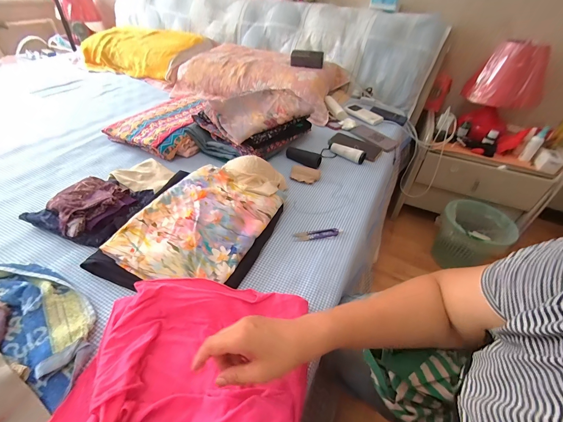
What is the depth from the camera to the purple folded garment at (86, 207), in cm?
53.6
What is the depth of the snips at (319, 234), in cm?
56.6
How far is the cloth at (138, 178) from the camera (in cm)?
63.9
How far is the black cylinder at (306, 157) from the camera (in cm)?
76.0
